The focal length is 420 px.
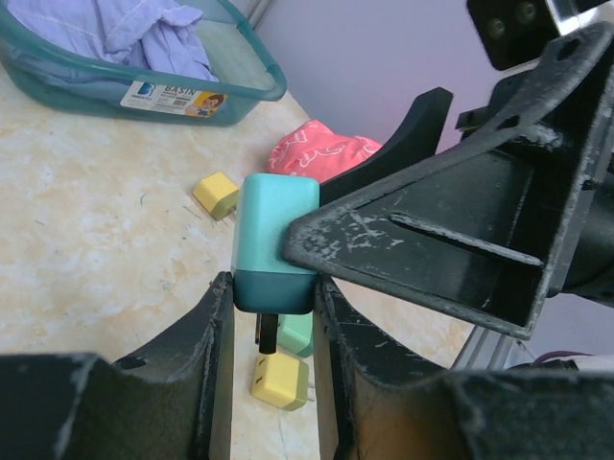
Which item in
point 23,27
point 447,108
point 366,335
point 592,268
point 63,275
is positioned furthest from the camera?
point 23,27

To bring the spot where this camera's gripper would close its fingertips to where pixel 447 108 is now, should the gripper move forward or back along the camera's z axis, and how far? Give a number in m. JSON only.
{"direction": "forward", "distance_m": 0.060}

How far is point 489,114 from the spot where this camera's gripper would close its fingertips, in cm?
11.8

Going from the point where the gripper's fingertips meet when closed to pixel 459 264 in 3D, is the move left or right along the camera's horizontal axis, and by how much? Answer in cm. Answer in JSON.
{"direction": "right", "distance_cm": 6.1}

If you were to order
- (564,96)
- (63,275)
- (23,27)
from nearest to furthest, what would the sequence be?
1. (564,96)
2. (63,275)
3. (23,27)

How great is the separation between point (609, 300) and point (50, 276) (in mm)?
355

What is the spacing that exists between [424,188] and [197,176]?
15.34 inches

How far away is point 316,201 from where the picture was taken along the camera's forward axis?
0.138m

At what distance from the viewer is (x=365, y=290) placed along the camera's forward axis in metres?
0.559

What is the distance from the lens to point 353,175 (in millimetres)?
194

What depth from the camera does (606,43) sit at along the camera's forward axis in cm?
13.2

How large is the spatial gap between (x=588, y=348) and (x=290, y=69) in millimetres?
721

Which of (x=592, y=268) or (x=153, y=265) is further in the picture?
(x=153, y=265)

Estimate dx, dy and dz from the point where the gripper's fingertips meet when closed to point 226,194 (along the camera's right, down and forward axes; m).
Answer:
(-0.078, -0.059, 0.306)

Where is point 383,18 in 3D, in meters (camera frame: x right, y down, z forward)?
(0.130, -0.364, 0.720)

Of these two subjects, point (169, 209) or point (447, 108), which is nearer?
point (447, 108)

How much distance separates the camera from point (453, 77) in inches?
26.97

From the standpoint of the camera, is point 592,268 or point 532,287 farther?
point 592,268

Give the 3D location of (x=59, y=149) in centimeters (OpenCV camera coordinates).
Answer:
(-24.0, -7.9, 38.3)

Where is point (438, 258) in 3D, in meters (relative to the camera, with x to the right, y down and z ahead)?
(0.042, 0.009, 0.137)

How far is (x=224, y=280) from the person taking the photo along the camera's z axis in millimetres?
133

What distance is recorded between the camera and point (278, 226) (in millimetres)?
132

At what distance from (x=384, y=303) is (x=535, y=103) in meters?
0.458

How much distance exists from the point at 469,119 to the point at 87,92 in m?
0.367

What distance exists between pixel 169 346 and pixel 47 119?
413mm

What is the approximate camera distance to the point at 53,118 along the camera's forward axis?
400mm

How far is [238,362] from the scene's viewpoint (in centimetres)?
37.4
